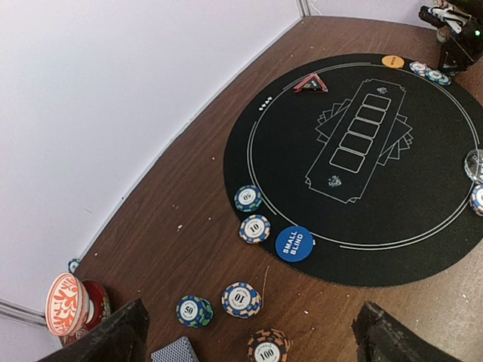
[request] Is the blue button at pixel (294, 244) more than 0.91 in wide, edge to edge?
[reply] Yes
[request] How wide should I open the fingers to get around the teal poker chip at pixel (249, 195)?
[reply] Approx. 1.5 in
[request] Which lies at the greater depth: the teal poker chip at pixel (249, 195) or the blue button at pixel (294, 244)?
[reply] The teal poker chip
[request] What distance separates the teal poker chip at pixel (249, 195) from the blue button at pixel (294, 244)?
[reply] Approx. 4.0 in
